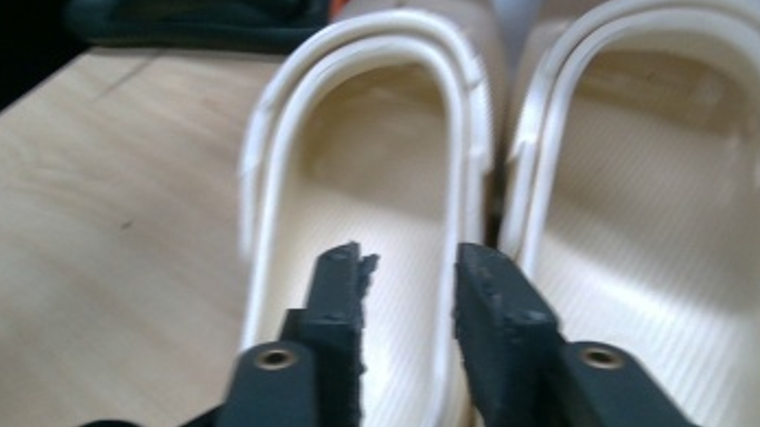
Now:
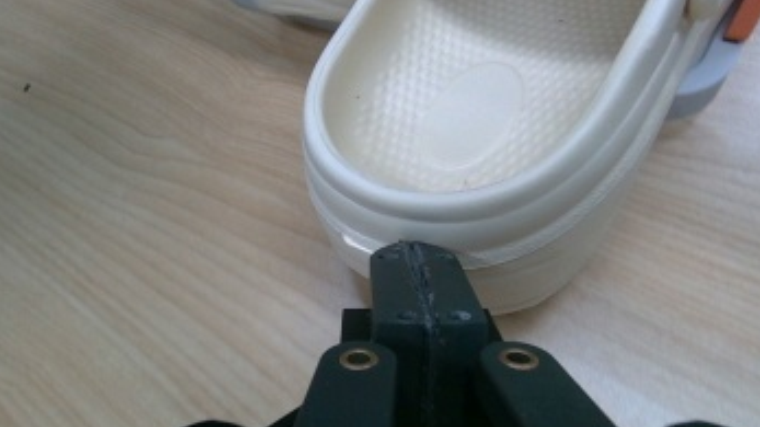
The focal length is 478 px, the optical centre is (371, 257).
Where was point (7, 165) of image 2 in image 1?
[111, 300]
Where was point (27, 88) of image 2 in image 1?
[126, 226]
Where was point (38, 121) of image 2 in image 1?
[138, 259]
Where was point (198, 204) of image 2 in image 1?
hidden
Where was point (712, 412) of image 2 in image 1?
out of view
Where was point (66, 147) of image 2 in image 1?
[167, 288]
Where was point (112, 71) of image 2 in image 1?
[205, 215]
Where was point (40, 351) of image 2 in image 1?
out of view
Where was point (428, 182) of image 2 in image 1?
hidden
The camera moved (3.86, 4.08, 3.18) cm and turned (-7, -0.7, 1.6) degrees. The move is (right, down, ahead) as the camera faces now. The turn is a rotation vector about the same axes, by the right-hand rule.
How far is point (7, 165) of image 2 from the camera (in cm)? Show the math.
In image 1: (111, 300)
Lens distortion: small
Without the rotation = (111, 300) rotated by (7, 0.7, -1.6) degrees = (120, 248)
Shift in x = 120 - 7 = 113 px
Pixels from centre = 120 - 371 = -251 px
Depth = (focal length × move right - pixels from centre × move ahead) / shift = (478 × 3.86 - (-251) × 3.18) / 113 = (1845.08 - (-798.18)) / 113 = 2643.26 / 113 = 23.4 cm
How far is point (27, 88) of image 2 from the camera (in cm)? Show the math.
In image 1: (126, 226)
Lens distortion: small
Without the rotation = (126, 226) rotated by (7, 0.7, -1.6) degrees = (128, 174)
Shift in x = 128 - 27 = 101 px
Pixels from centre = 128 - 371 = -243 px
Depth = (focal length × move right - pixels from centre × move ahead) / shift = (478 × 3.86 - (-243) × 3.18) / 101 = (1845.08 - (-772.74)) / 101 = 2617.82 / 101 = 25.9 cm
